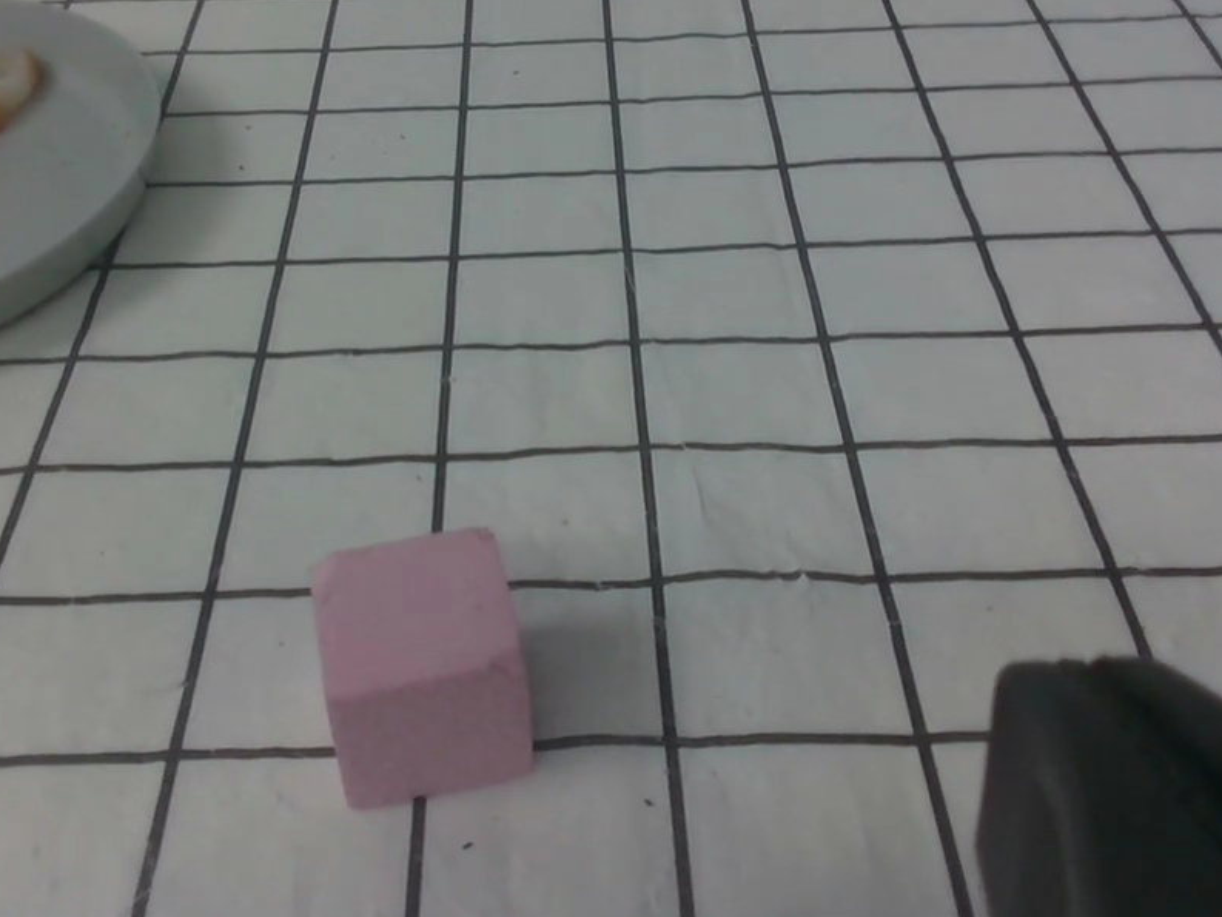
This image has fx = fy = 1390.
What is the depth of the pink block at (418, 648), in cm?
25.7
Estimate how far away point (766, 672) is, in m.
0.279
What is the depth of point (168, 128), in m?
0.440
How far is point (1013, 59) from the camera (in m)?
0.449
